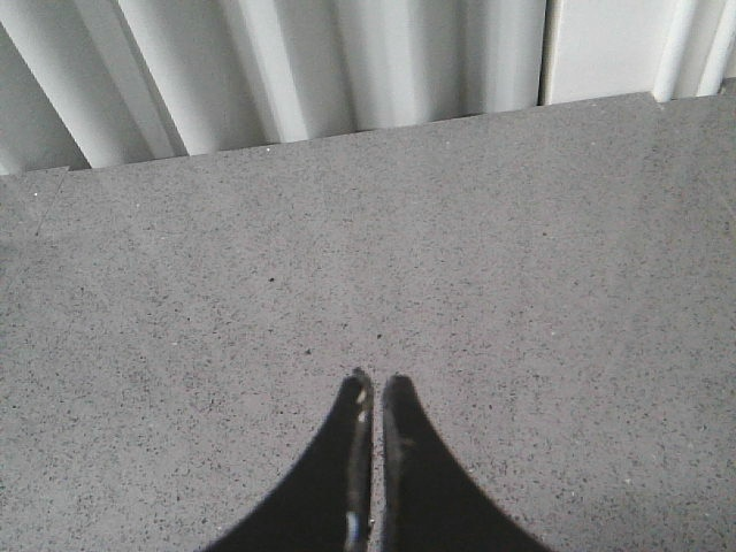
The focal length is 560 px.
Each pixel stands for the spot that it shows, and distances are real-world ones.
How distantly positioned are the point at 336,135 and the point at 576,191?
11.51 inches

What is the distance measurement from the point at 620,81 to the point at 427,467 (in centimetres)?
64.1

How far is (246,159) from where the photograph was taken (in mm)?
657

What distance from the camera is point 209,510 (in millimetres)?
388

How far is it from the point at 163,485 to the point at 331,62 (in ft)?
1.48

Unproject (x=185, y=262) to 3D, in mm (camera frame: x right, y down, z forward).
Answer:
(-183, -1, 555)

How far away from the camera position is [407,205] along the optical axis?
1.855 ft

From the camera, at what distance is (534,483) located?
37.0cm

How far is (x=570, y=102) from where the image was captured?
2.089ft

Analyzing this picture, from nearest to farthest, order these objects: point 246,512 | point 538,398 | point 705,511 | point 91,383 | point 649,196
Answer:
point 705,511 → point 246,512 → point 538,398 → point 91,383 → point 649,196

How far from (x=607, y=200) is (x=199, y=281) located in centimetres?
39.1

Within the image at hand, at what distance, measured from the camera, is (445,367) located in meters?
0.44

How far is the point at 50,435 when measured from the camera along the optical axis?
1.453 feet

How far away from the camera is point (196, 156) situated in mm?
673

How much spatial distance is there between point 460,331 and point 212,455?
211 millimetres

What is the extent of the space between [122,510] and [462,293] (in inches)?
11.93

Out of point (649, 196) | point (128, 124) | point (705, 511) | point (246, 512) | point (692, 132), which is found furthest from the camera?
point (128, 124)

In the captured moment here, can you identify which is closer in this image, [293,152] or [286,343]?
[286,343]

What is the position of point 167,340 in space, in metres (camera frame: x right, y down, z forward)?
(-0.178, 0.067, 0.492)

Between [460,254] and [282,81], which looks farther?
[282,81]

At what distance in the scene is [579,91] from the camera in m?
0.63

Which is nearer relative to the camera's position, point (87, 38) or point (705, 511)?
point (705, 511)

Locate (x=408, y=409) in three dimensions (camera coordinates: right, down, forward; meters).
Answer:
(0.006, 0.025, 0.097)
